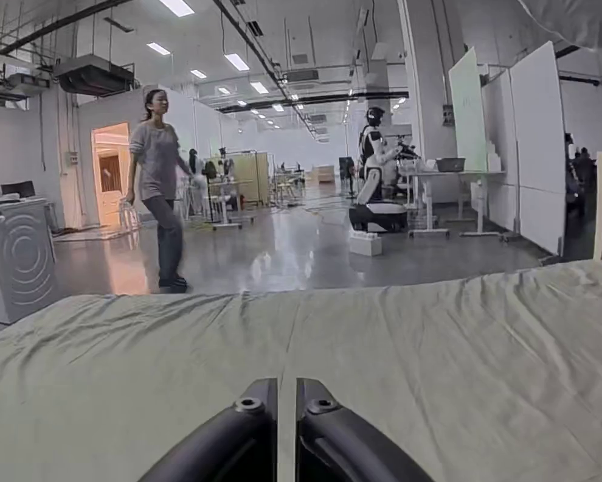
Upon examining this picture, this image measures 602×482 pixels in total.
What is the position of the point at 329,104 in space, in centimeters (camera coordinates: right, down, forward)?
(63.5, -292.2, 704.1)

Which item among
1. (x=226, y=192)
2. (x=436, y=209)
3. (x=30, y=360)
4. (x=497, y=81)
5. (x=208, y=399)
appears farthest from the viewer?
(x=226, y=192)

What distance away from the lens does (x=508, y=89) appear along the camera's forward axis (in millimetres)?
2994

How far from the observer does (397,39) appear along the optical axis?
249.08 inches

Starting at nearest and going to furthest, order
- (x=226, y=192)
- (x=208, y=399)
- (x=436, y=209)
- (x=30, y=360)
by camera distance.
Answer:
(x=208, y=399), (x=30, y=360), (x=436, y=209), (x=226, y=192)

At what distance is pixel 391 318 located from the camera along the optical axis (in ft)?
2.624

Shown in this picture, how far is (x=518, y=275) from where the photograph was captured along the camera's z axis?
95.4 centimetres

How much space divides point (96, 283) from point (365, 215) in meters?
3.095

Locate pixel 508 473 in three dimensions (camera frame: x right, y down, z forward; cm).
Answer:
(25.3, 28.2, 31.1)

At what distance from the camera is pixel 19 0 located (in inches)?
155.49

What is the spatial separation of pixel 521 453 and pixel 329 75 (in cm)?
811.2

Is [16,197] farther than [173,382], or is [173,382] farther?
[16,197]

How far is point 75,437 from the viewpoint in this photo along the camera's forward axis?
0.403 metres

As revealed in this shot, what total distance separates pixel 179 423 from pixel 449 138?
597.0cm

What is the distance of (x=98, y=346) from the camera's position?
70.7 centimetres

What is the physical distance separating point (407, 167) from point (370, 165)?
1.499ft

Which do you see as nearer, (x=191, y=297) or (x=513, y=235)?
(x=191, y=297)

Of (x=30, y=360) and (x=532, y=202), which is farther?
(x=532, y=202)

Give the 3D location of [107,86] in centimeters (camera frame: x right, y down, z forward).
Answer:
(-402.2, -321.8, 603.7)

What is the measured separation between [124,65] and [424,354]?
26.337 ft

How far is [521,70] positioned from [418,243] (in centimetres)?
208.6

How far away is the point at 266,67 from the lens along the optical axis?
7090 millimetres

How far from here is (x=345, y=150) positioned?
23.155 feet
